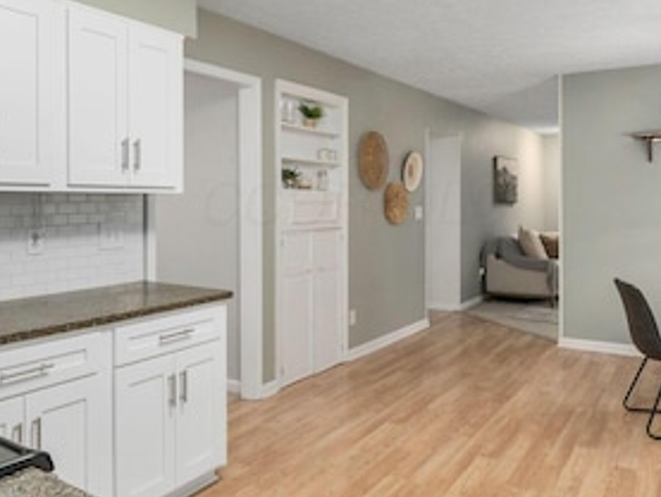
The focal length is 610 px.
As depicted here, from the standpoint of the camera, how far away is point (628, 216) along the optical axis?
486 cm

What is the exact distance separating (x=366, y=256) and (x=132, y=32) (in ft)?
9.57

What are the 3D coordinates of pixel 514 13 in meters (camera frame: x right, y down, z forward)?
(1.08, -1.39, 3.45)

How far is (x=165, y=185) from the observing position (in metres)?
2.84

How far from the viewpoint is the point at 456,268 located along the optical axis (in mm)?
6975

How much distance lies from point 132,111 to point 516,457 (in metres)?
2.44

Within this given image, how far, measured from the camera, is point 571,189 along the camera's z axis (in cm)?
508

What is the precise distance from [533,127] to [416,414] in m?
6.48

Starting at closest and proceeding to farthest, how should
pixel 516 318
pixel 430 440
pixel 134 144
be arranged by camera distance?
1. pixel 134 144
2. pixel 430 440
3. pixel 516 318

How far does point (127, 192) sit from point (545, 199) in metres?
8.61

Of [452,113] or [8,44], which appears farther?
[452,113]

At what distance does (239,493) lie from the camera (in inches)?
108

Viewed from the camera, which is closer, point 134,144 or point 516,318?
point 134,144

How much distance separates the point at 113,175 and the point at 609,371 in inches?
147

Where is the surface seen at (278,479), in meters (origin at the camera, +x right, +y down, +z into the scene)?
(-0.23, 1.03, 2.87)

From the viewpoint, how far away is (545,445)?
3205 mm

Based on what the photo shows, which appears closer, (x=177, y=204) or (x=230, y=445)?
(x=230, y=445)

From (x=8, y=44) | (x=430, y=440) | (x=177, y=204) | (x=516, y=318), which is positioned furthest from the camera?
(x=516, y=318)

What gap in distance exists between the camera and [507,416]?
3625mm

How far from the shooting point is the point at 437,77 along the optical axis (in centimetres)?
524

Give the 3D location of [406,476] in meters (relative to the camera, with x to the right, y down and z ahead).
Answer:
(0.36, 1.02, 2.87)

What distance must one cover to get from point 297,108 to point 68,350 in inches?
102

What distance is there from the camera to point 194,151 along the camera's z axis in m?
4.04
